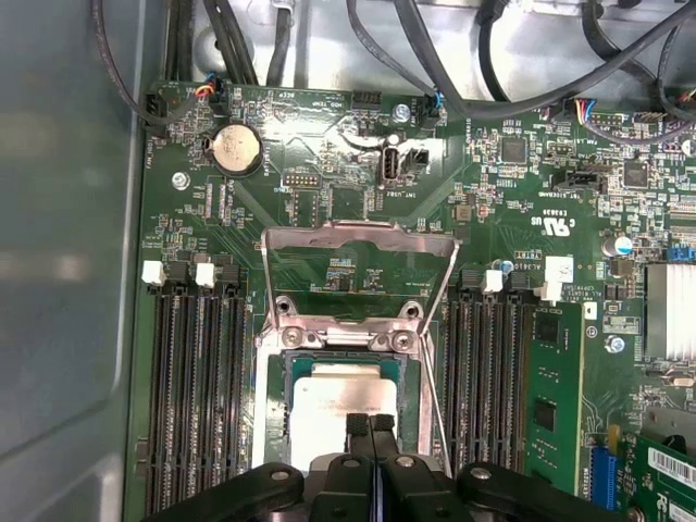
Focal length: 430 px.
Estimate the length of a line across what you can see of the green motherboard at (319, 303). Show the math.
Real span ≈ 22.5 cm
Opposite edges: (137, 303), (646, 303)
Span in pixels = 646 - 137 = 509 px
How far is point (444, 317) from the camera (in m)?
0.188
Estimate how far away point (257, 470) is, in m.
0.106
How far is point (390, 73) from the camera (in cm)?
20.5
